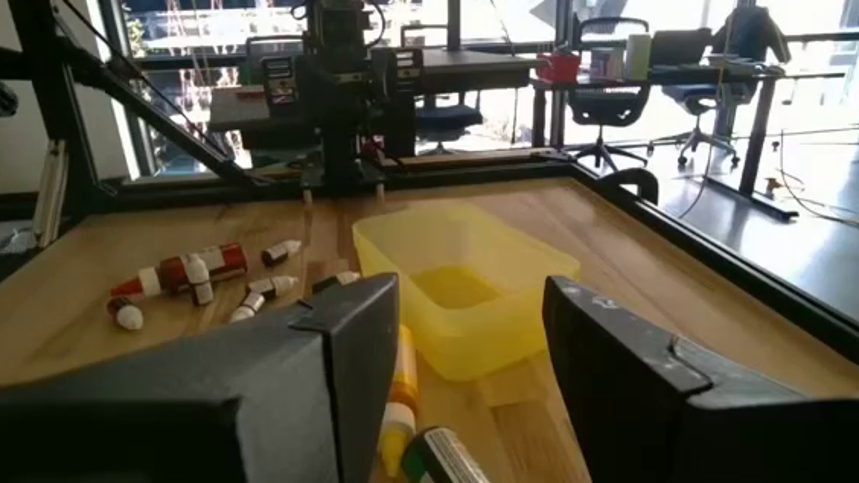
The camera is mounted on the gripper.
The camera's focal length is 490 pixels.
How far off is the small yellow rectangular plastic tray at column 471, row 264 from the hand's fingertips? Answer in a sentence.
The small yellow rectangular plastic tray is located 15.7 inches from the end effector's fingertips.
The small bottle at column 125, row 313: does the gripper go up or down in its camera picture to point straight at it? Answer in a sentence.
Pointing the TCP at the small bottle at column 125, row 313 means moving it in the image down.
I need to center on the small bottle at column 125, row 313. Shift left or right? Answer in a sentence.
To line up with the small bottle at column 125, row 313, the gripper must shift left.
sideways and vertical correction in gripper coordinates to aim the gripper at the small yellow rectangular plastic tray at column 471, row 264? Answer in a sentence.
In the tool frame, pointing the fingers straight at the small yellow rectangular plastic tray at column 471, row 264 calls for a shift of 1.2 inches to the right and 6.8 inches down.
